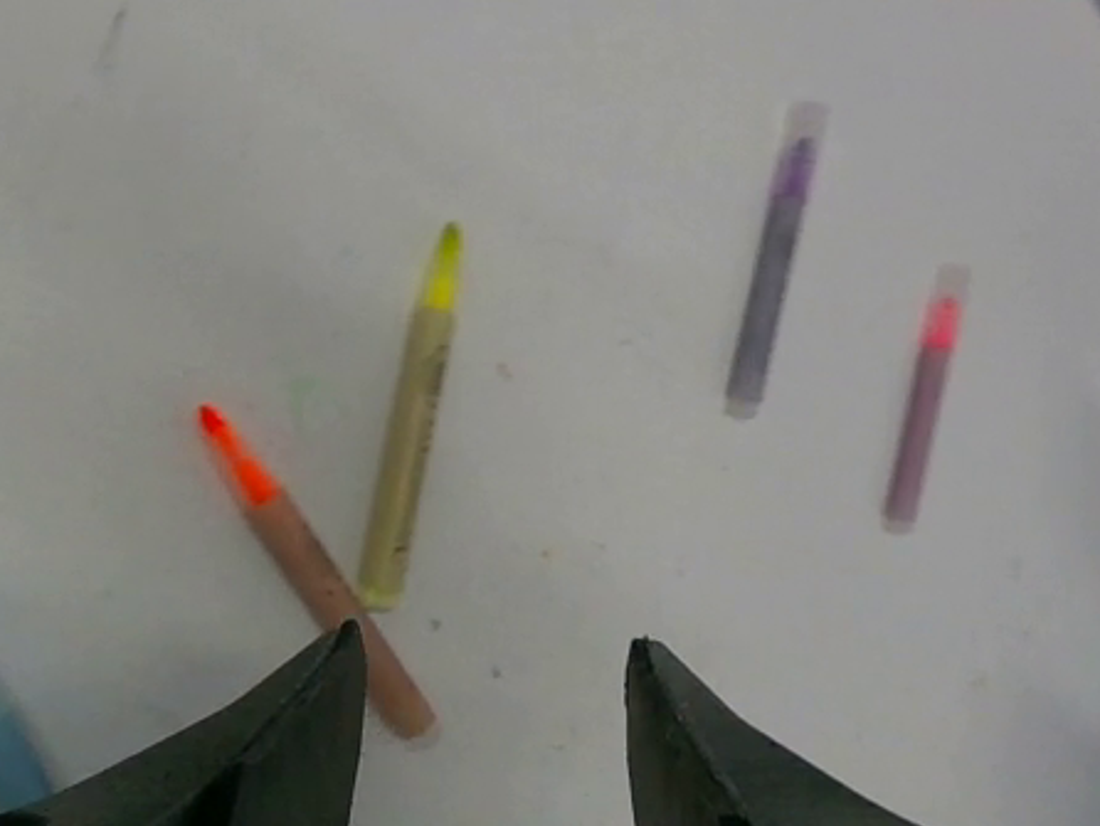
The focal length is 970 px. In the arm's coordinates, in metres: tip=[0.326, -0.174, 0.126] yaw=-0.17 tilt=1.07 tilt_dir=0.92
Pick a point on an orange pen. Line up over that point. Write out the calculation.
Orange pen: at (277, 521)
Where the gripper would land: (218, 612)
Error right in the image ≈ 0.013 m
Error up in the image ≈ 0.021 m
Image right, in the arm's axes = (cos(yaw), sin(yaw)) = (cos(-0.17), sin(-0.17)) = (0.986, -0.169)
Image up, in the arm's axes = (-sin(yaw), cos(yaw)) = (0.169, 0.986)
Move = error right × image right + error up × image up = 0.013 × (0.986, -0.169) + 0.021 × (0.169, 0.986) = (0.016, 0.019) m
Goal = tip + move = (0.326, -0.174) + (0.016, 0.019) = (0.342, -0.155) m
Distance to move = √(0.016² + 0.019²) = 0.025 m
Lined up before the move (within 0.02 m)? 0.025 ≥ 0.02, so no
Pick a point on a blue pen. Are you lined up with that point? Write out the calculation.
Blue pen: at (8, 768)
Where the gripper would land: (218, 612)
Error right in the image ≈ -0.045 m
Error up in the image ≈ -0.032 m
Image right, in the arm's axes = (cos(yaw), sin(yaw)) = (cos(-0.17), sin(-0.17)) = (0.986, -0.169)
Image up, in the arm's axes = (-sin(yaw), cos(yaw)) = (0.169, 0.986)
Move = error right × image right + error up × image up = -0.045 × (0.986, -0.169) + (-0.032) × (0.169, 0.986) = (-0.050, -0.024) m
Goal = tip + move = (0.326, -0.174) + (-0.050, -0.024) = (0.276, -0.198) m
Distance to move = √((-0.050)² + (-0.024)²) = 0.055 m
Lined up (within 0.02 m)? 0.055 ≥ 0.02, so no
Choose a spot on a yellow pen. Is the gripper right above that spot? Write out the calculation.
Yellow pen: at (408, 437)
Where the gripper would land: (218, 612)
Error right in the image ≈ 0.048 m
Error up in the image ≈ 0.045 m
Image right, in the arm's axes = (cos(yaw), sin(yaw)) = (cos(-0.17), sin(-0.17)) = (0.986, -0.169)
Image up, in the arm's axes = (-sin(yaw), cos(yaw)) = (0.169, 0.986)
Move = error right × image right + error up × image up = 0.048 × (0.986, -0.169) + 0.045 × (0.169, 0.986) = (0.055, 0.036) m
Goal = tip + move = (0.326, -0.174) + (0.055, 0.036) = (0.381, -0.138) m
Distance to move = √(0.055² + 0.036²) = 0.066 m
Lined up (within 0.02 m)? 0.066 ≥ 0.02, so no
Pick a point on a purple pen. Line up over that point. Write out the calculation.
Purple pen: at (780, 228)
Where the gripper would land: (218, 612)
Error right in the image ≈ 0.202 m
Error up in the image ≈ 0.134 m
Image right, in the arm's axes = (cos(yaw), sin(yaw)) = (cos(-0.17), sin(-0.17)) = (0.986, -0.169)
Image up, in the arm's axes = (-sin(yaw), cos(yaw)) = (0.169, 0.986)
Move = error right × image right + error up × image up = 0.202 × (0.986, -0.169) + 0.134 × (0.169, 0.986) = (0.222, 0.098) m
Goal = tip + move = (0.326, -0.174) + (0.222, 0.098) = (0.548, -0.076) m
Distance to move = √(0.222² + 0.098²) = 0.243 m
Lined up before the move (within 0.02 m)? 0.243 ≥ 0.02, so no
